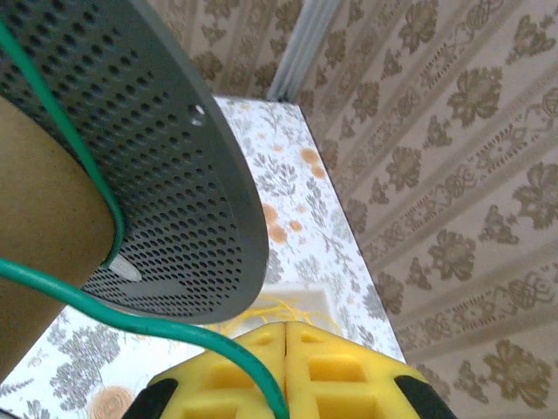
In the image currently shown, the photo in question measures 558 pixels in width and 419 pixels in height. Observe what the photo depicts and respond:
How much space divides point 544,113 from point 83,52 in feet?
1.372

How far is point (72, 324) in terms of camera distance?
0.383 meters

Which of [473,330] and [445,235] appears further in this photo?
[445,235]

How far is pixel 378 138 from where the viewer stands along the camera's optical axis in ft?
1.849

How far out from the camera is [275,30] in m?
0.650

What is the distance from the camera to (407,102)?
0.505m

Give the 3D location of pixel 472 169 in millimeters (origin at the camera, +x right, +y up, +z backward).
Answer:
(235, 48, -414)

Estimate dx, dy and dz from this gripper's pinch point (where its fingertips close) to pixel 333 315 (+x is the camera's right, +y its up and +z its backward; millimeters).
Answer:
(67, -104, -355)

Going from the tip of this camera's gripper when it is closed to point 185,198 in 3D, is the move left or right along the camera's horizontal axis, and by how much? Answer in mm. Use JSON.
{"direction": "left", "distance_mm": 25}

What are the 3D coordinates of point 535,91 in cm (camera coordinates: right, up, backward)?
(26.3, 12.2, -34.8)

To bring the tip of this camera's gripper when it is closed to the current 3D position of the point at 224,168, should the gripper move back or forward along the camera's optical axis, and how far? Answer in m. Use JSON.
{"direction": "back", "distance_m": 0.025}

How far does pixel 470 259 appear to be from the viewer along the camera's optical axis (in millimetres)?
419

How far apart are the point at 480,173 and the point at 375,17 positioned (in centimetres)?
32.5

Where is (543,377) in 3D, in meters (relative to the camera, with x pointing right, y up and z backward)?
(0.271, -0.174, -0.349)

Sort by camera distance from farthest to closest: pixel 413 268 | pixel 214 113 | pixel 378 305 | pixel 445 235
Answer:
pixel 378 305, pixel 413 268, pixel 445 235, pixel 214 113

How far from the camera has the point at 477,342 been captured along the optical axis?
1.356 feet

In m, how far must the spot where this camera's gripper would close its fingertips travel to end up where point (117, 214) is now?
0.060

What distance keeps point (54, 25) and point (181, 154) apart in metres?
0.032

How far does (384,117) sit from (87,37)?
54.2 cm

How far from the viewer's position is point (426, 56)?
18.48 inches

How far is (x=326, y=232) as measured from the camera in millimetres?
588

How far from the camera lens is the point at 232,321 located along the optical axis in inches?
16.71

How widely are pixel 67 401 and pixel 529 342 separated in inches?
19.21

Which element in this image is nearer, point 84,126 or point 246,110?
point 84,126

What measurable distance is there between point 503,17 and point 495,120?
11.1cm

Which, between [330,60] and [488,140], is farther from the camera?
[330,60]

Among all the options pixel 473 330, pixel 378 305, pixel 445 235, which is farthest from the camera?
pixel 378 305
